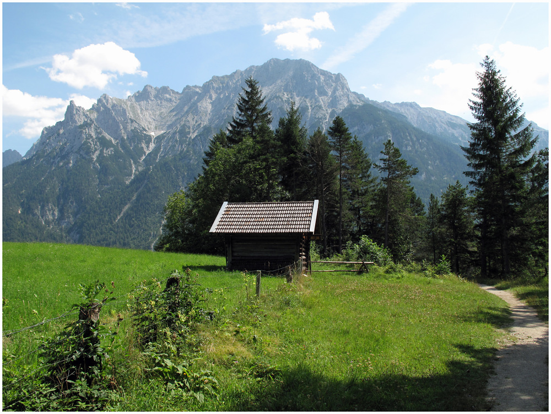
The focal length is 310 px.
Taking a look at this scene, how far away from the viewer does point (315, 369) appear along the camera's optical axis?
20.9 ft

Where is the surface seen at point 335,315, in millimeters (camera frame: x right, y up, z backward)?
(1893, -3428, -9953)

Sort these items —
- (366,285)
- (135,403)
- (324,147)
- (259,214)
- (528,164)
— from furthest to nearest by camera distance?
(324,147)
(528,164)
(259,214)
(366,285)
(135,403)

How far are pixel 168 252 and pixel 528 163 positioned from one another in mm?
30807

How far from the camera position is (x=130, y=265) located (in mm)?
15938

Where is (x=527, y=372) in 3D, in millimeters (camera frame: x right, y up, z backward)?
(5211, -3441, -6512)

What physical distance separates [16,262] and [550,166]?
101ft

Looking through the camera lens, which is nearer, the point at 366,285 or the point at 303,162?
the point at 366,285

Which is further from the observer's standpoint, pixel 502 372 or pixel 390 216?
pixel 390 216

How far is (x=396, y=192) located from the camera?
39219 mm

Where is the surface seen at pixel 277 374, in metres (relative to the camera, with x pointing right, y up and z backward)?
(0.05, -3.24, -6.08)

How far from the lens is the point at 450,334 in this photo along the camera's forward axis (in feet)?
29.1

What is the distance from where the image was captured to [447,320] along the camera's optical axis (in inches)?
407

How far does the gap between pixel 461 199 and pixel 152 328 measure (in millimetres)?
45234

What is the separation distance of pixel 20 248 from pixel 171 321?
1589cm

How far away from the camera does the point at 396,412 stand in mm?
4992

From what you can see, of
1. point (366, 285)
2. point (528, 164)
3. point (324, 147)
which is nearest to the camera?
point (366, 285)

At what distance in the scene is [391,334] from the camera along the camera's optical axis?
8453 mm

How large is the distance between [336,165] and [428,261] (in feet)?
90.1

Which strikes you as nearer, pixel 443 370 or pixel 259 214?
pixel 443 370

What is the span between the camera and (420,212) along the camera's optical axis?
192ft

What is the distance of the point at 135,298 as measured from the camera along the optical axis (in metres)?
6.17

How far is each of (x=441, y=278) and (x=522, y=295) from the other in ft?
20.9
